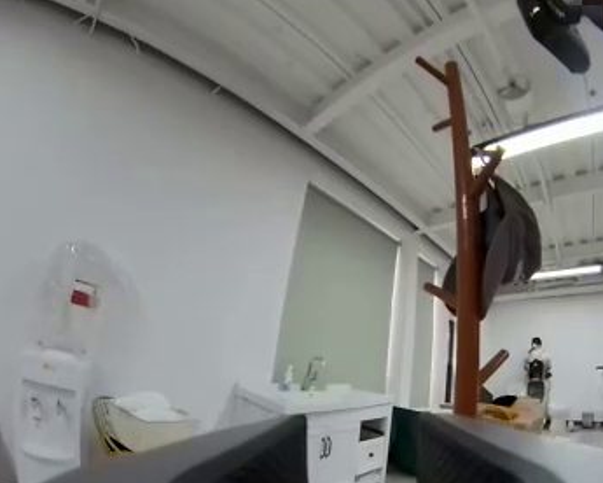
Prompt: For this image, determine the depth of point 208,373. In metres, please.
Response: 1.40 m.

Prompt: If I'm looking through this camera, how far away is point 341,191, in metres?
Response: 2.44 m.

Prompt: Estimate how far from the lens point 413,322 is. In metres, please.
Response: 2.62 m.

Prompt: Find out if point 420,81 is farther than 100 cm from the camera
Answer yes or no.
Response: Yes.

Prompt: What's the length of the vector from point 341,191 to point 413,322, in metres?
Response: 1.61 m.

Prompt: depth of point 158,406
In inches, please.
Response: 37 in.

